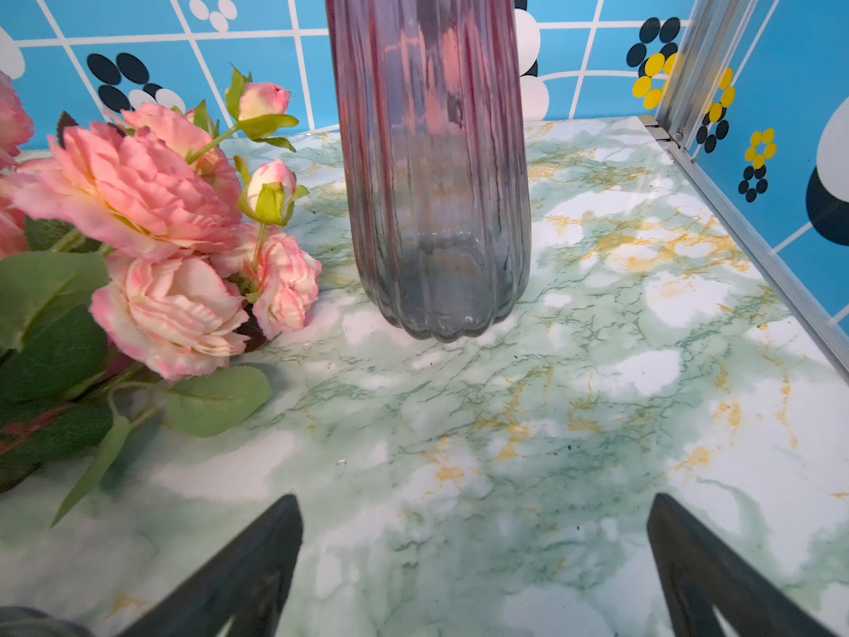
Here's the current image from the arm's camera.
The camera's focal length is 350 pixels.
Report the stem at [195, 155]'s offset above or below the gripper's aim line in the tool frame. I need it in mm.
Moving 75 millimeters up aligns it.
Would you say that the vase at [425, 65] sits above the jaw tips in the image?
Yes.
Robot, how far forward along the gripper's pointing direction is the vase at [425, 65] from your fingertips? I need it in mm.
That'd be 83 millimeters.
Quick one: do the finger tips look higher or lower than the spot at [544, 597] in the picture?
The finger tips are higher in the picture.
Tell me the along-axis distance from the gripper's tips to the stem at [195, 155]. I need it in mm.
Approximately 113 millimeters.
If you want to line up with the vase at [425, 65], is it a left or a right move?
Left, I think.
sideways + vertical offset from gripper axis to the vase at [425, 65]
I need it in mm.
Move 15 millimeters left and 104 millimeters up.
